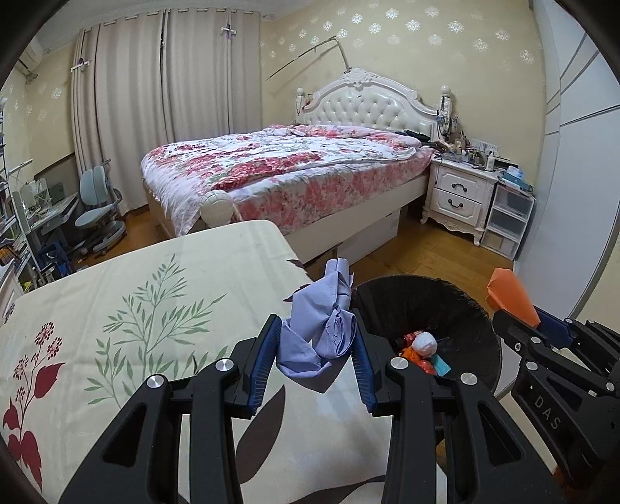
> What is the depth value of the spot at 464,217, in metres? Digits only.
1.492
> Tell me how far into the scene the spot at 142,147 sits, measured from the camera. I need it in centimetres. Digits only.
193.1
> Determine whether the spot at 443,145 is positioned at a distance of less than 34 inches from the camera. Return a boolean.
False
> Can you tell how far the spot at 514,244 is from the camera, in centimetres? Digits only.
129.1
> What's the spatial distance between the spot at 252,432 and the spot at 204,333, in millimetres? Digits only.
115
